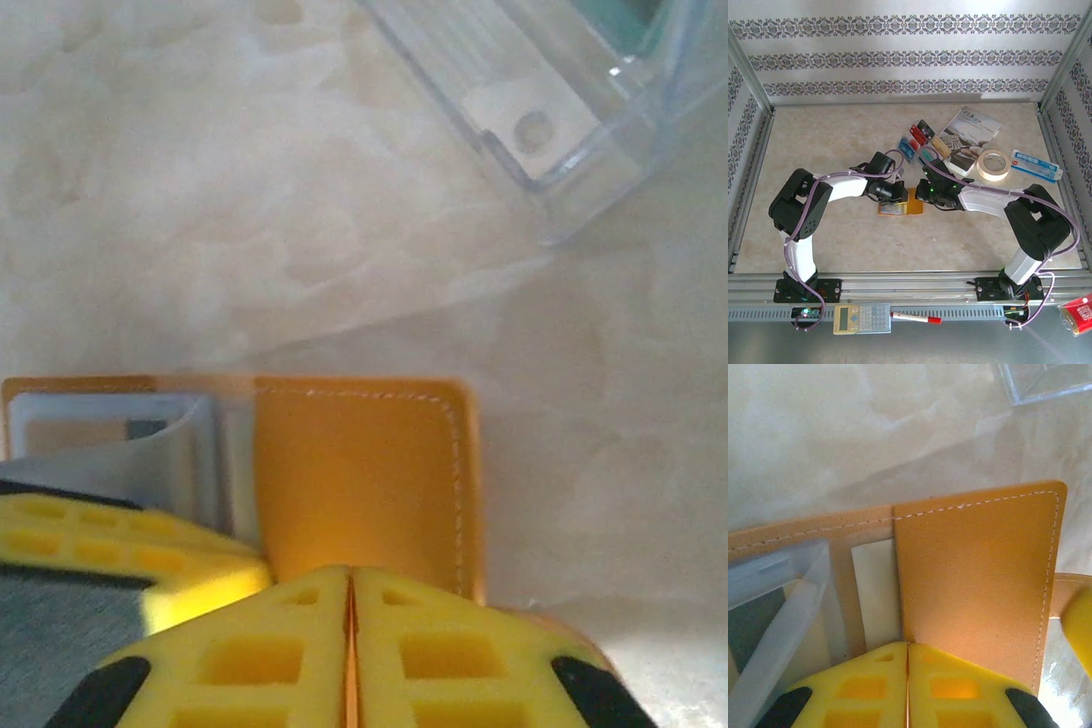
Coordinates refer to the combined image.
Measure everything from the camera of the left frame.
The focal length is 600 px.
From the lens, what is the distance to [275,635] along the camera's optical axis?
0.069 meters

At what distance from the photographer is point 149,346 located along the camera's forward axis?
163 mm

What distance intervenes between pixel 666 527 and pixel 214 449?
99 mm

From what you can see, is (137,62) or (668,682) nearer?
(668,682)

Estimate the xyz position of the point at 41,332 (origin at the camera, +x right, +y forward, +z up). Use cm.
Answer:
(-10.3, 18.7, 1.0)

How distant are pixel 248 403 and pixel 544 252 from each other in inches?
2.99

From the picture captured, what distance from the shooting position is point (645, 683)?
106 millimetres

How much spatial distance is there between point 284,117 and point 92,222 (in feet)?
0.236

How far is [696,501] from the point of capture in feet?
0.334

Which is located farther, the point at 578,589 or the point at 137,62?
the point at 137,62

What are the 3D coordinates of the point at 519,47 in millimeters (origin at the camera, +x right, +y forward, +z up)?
(29, 112, 59)

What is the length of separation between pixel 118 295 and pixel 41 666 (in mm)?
103

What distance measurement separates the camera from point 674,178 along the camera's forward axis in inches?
3.98

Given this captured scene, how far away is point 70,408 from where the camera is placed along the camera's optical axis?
161 millimetres

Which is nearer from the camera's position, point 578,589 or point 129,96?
point 578,589

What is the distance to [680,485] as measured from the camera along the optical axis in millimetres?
103

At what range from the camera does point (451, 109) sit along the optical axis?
11.9cm
